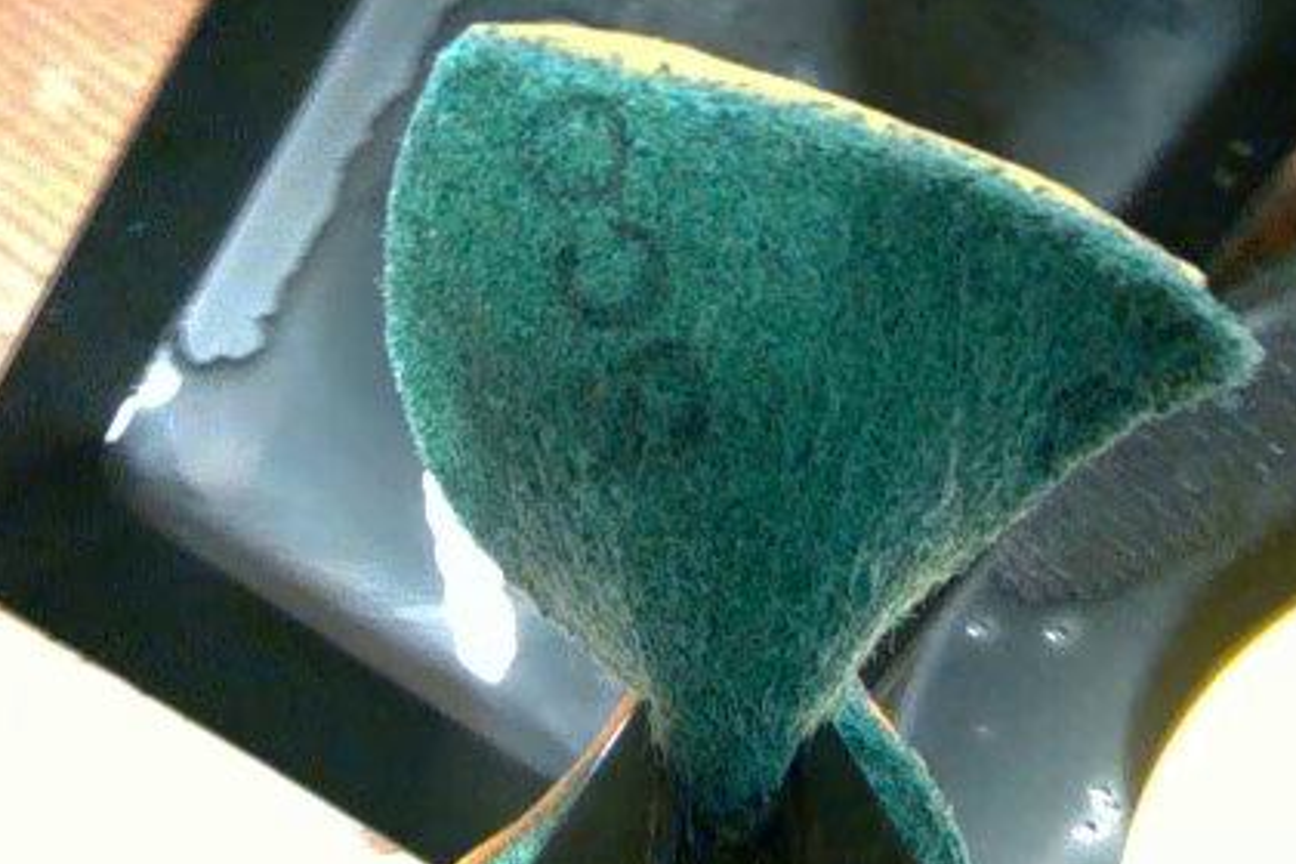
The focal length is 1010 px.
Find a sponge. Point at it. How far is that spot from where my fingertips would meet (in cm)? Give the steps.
Where the fingertips would meet: at (717, 755), depth ≈ 9.5 cm
Sponge: at (776, 334), depth ≈ 6.8 cm
Forward = object depth - fingertip depth = 6.8 - 9.5 = -2.7 cm
Right of the fingertips ≈ 0.4 cm
Down from the fingertips ≈ -3.8 cm
Distance = √(forward² + right² + down²) = √((-2.7)² + 0.4² + (-3.8)²) = 4.7 cm
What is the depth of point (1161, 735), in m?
0.25
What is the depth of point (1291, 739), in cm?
25.2
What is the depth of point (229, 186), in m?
0.22
